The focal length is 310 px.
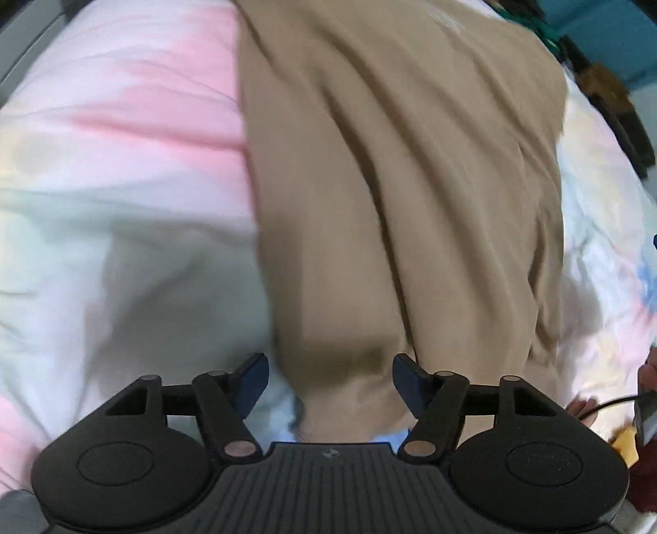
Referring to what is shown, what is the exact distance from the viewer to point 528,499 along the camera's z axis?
3.9 cm

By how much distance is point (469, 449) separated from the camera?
0.06 meters

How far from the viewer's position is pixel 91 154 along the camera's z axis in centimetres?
13.6

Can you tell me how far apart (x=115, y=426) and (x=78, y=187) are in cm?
15.8

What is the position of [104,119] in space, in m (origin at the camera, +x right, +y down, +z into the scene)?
(-0.152, -0.111, 0.138)

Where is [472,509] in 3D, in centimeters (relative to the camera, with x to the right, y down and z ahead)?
(2.6, 4.1, 4.1)

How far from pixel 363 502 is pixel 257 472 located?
0.02m

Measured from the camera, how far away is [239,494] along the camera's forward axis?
1.81 inches

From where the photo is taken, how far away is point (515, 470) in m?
0.05

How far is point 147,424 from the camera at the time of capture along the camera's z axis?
0.06 m

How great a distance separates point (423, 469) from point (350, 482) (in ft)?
0.05

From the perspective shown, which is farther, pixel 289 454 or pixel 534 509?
pixel 289 454

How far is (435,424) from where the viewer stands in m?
0.07

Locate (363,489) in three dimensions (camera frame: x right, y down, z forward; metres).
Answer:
(0.006, 0.039, 0.049)

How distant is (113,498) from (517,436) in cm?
8.9

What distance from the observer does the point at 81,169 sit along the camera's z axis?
5.22 inches

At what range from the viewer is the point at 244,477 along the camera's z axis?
0.167 ft

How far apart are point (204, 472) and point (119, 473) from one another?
0.02m
